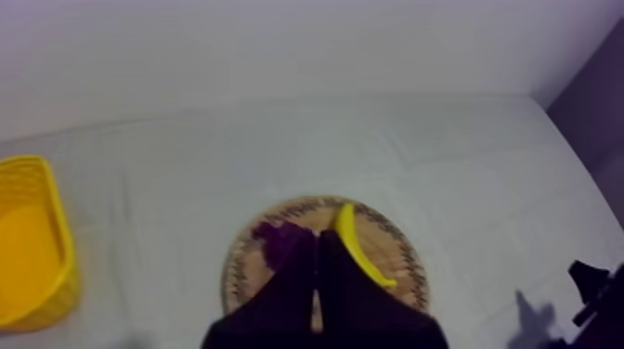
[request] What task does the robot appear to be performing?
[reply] Picking up or placing an item
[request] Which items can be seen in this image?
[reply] A yellow banana, a dark purple object, a round mat with a patterned rim, a yellow basket and a dark gripper are in view on or above a white surface.
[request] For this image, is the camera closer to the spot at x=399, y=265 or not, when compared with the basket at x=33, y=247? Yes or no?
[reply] No.
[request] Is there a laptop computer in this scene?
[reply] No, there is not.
